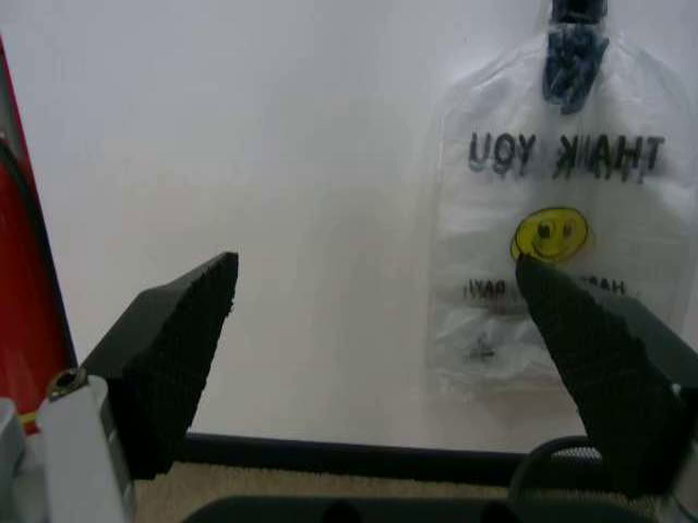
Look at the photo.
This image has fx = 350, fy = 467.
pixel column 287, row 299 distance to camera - 57.6cm
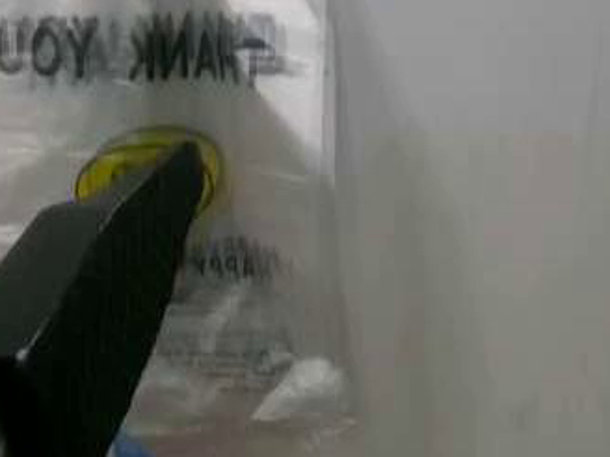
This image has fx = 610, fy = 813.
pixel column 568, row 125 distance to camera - 53.2cm
